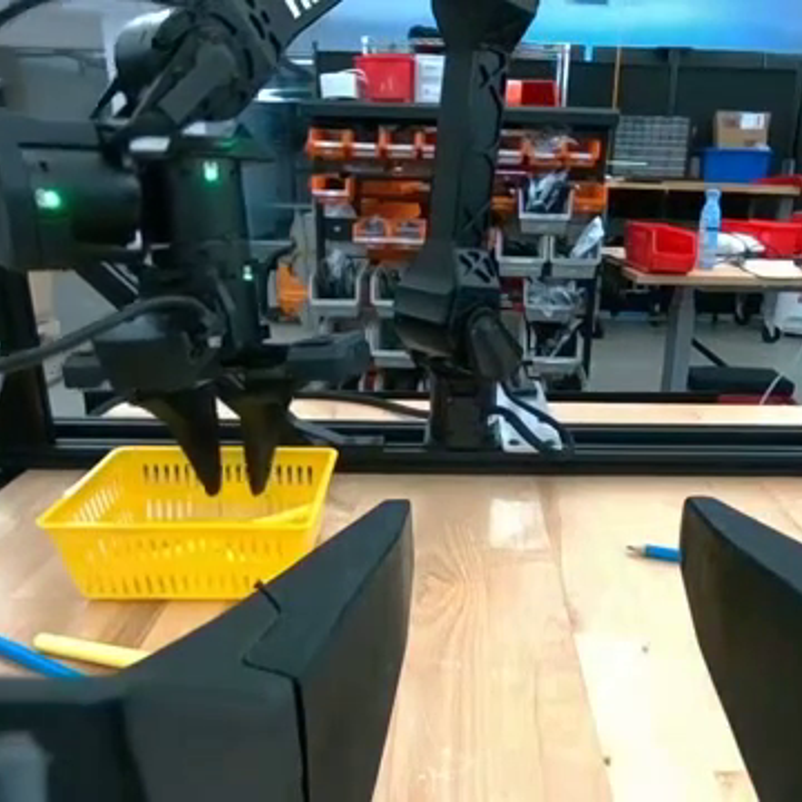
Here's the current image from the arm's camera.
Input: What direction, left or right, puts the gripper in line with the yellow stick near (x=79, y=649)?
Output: left
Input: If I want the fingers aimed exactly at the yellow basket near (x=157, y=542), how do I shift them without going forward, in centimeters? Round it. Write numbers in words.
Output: nineteen centimetres to the left, then sixteen centimetres down
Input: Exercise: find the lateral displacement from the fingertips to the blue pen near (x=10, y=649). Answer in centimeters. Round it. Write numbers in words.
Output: twenty-five centimetres to the left
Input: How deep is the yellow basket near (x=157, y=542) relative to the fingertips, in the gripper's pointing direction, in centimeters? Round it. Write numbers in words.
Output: twenty-five centimetres
